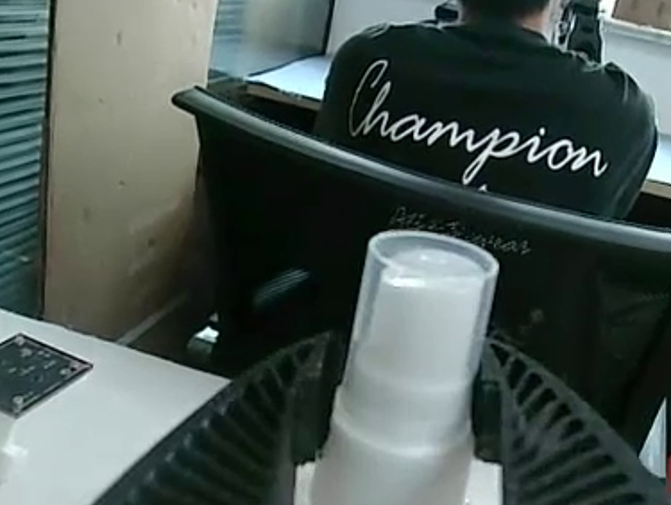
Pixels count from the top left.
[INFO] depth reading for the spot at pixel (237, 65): 185.7 cm.
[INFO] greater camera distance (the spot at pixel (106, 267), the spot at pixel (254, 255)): The spot at pixel (106, 267).
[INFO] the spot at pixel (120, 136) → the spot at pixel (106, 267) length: 23.7 cm.
